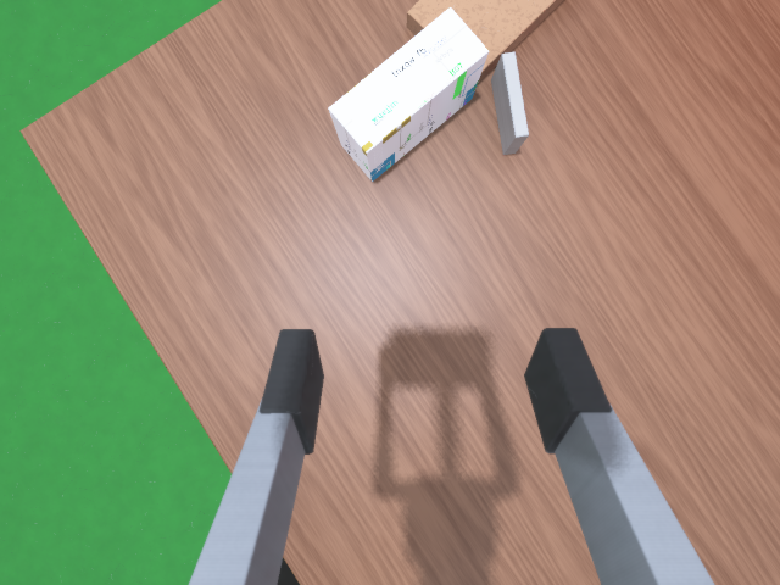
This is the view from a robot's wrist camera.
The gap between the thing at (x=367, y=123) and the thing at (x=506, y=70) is 20 mm.
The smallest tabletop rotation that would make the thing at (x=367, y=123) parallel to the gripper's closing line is 40 degrees.
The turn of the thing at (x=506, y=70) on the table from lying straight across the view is 81 degrees.
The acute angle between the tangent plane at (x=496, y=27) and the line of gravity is 90 degrees.
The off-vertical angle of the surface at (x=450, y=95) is 0 degrees.
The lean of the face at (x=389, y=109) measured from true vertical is 90 degrees.
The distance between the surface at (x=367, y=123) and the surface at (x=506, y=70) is 132 mm.
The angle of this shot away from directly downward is 2 degrees.
